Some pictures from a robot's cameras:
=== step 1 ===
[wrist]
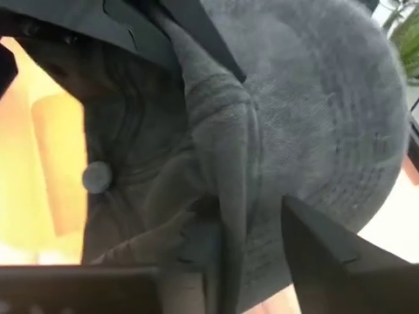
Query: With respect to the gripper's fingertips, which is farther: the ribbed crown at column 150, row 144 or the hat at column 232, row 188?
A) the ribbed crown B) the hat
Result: A) the ribbed crown
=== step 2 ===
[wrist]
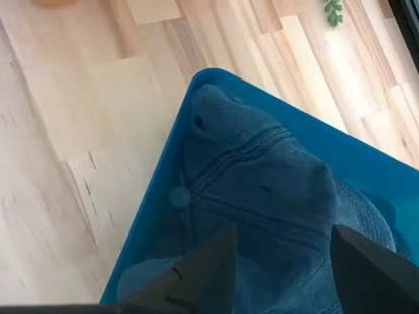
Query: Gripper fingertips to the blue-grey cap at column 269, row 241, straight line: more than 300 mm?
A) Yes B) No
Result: B) No
